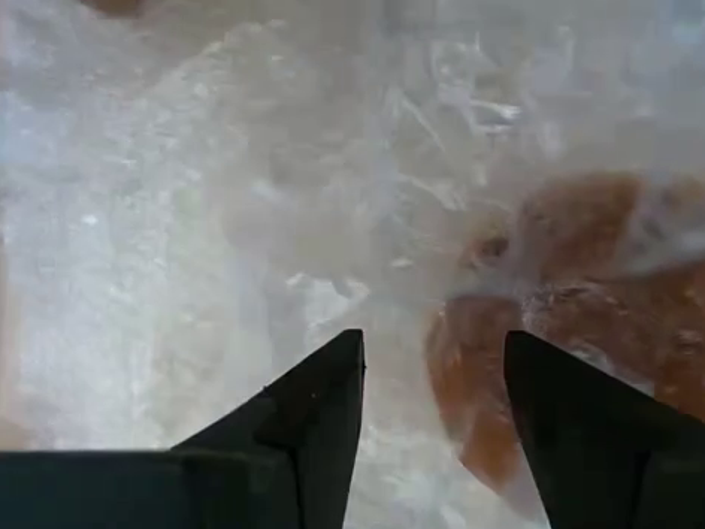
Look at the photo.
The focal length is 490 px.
distance from camera to the surface at (575, 260): 20 centimetres
distance from camera to the surface at (529, 127): 20 centimetres
distance from camera to the surface at (530, 144): 20 centimetres
distance from camera to the surface at (292, 393): 7 centimetres
